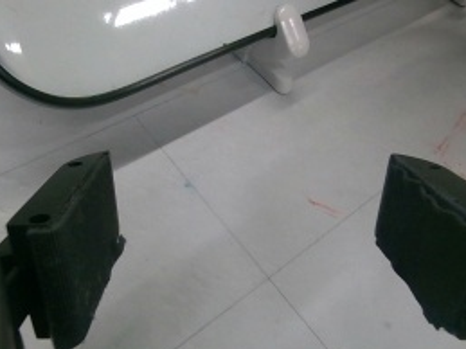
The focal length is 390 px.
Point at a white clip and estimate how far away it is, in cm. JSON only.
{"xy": [270, 51], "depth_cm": 18.2}
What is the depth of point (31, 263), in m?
0.076
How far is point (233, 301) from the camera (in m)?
0.141
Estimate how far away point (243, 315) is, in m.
0.139
